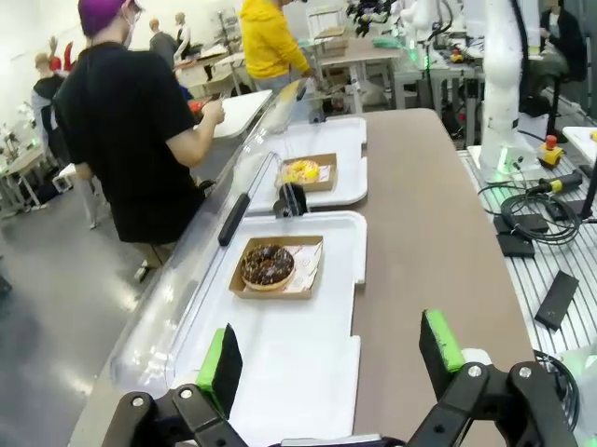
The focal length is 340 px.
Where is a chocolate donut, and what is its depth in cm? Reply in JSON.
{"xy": [268, 265], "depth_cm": 56.5}
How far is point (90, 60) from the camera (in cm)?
65.2
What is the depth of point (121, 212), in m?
0.89
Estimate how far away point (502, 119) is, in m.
0.83
